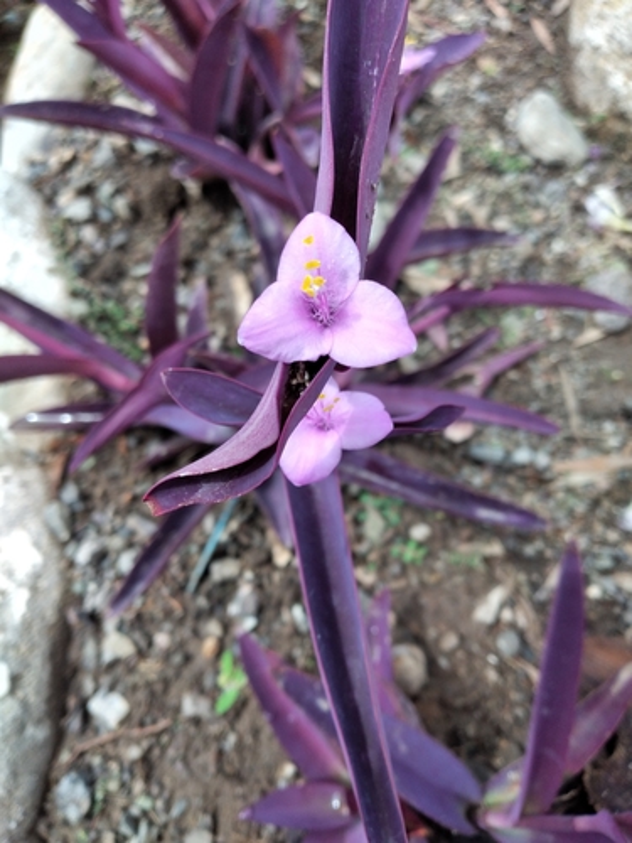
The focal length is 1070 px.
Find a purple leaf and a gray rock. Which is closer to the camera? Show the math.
Purple leaf: at (555, 693), depth ≈ 37.0 cm
Gray rock: at (550, 130), depth ≈ 58.3 cm
Compare the depths: 37.0 < 58.3
Closer: purple leaf
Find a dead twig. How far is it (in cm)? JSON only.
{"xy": [115, 737], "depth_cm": 45.1}
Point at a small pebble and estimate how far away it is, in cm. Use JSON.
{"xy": [410, 668], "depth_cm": 44.9}
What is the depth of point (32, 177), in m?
0.590
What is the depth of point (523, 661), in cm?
45.7
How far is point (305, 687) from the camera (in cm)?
40.6
